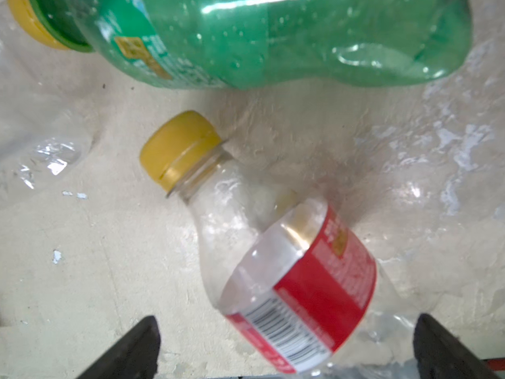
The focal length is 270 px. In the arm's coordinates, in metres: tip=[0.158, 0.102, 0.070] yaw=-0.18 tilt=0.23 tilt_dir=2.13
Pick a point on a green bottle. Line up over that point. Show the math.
Green bottle: at (243, 16)
Spot straight below the gripper: (283, 338)
Error right in the picture ≈ -0.010 m
Error up in the picture ≈ 0.093 m
Picture right, in the arm's axes = (cos(yaw), sin(yaw)) = (cos(-0.18), sin(-0.18)) = (0.984, -0.179)
Picture up, in the arm's axes = (-sin(yaw), cos(yaw)) = (0.179, 0.984)
Move = error right × picture right + error up × picture up = -0.010 × (0.984, -0.179) + 0.093 × (0.179, 0.984) = (0.007, 0.093) m
Target = tip + move = (0.158, 0.102) + (0.007, 0.093) = (0.165, 0.195) m
Length of the move = √(0.007² + 0.093²) = 0.093 m
Already lined up (within 0.02 m)? 0.093 ≥ 0.02, so no
